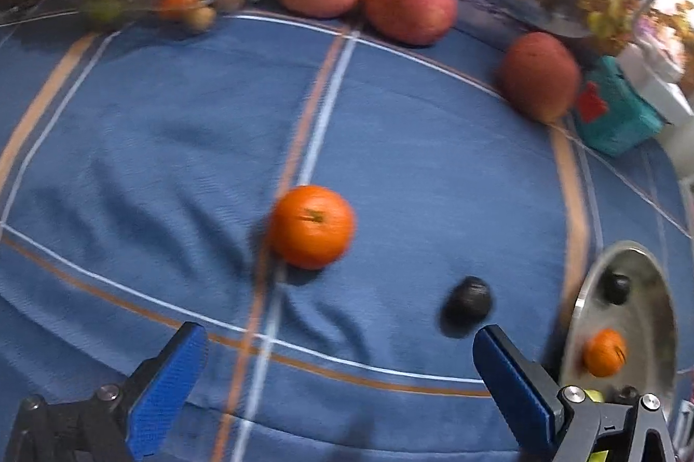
the loose orange physical width: 39 mm
the loose orange distance from viewpoint: 138 mm
